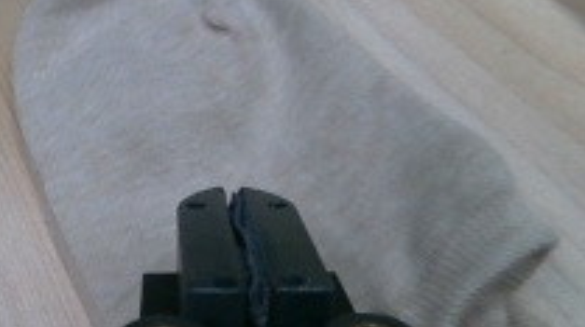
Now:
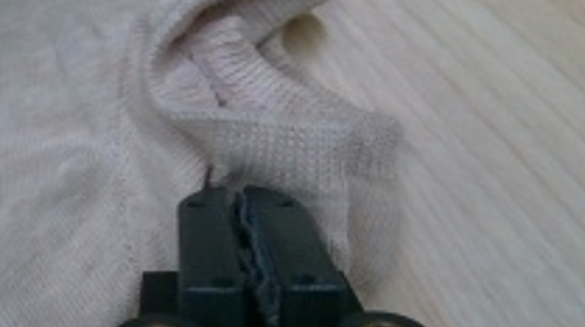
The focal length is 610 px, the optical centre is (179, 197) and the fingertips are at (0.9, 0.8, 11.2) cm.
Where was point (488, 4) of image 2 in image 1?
[478, 112]
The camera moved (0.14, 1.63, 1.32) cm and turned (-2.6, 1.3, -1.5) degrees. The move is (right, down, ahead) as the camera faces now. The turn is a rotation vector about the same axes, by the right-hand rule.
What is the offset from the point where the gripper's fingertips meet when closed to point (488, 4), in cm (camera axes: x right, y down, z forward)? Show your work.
Match in image 1: (478, 112)
Lens distortion: small
Corrected for the turn = (478, 112) rotated by (2.6, -1.3, 1.5) degrees = (466, 92)
Shift in y = 92 − 4 = 88 px
Pixels from centre = 92 − 197 = -105 px
Depth = (focal length × move down − pixels from centre × move ahead) / shift = (610 × 1.63 − (-105) × 1.32) / 88 = (994.3 − (-138.6)) / 88 = 1132.9 / 88 = 12.9 cm
Right of the camera = (x − centre x) × depth / focal length = (488 − 179) × 12.9 / 610 = 6.5 cm
Down from the camera = (y − centre y) × depth / focal length = (4 − 197) × 12.9 / 610 = -4.1 cm
From the fingertips = (right, down, depth) − fingertips = (6.5, -4.1, 12.9) − (0.9, 0.8, 11.2) = (5.6, -4.9, 1.7) cm
Would the fingertips close on that exact spot? no
